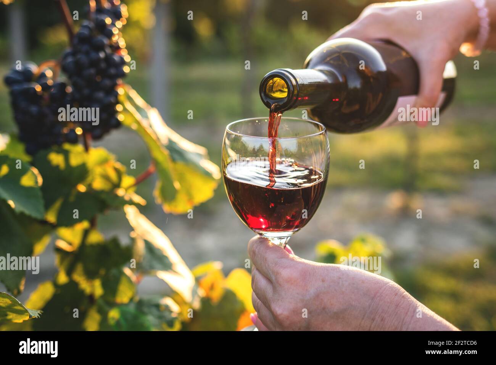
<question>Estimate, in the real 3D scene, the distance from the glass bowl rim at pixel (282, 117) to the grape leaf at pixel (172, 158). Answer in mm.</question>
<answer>100 millimeters.</answer>
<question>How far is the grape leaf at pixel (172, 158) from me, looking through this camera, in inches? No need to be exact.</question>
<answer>24 inches.</answer>
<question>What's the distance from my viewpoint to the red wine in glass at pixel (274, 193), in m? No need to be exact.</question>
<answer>0.55 meters.</answer>
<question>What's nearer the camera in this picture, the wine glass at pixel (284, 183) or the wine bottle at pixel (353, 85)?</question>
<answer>The wine glass.</answer>
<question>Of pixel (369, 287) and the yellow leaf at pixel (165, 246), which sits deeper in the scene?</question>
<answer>The yellow leaf at pixel (165, 246).</answer>
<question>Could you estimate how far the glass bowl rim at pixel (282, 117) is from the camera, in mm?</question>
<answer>584 millimeters.</answer>
